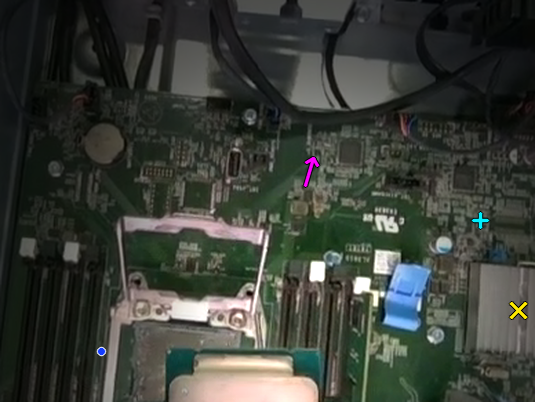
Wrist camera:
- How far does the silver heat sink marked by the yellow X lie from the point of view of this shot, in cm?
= 27.1
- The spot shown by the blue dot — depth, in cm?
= 25.7
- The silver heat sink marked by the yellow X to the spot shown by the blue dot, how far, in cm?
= 20.0
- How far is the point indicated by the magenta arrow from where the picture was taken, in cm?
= 27.8
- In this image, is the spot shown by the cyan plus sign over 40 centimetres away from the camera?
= No
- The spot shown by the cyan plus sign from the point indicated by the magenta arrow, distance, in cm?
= 8.9
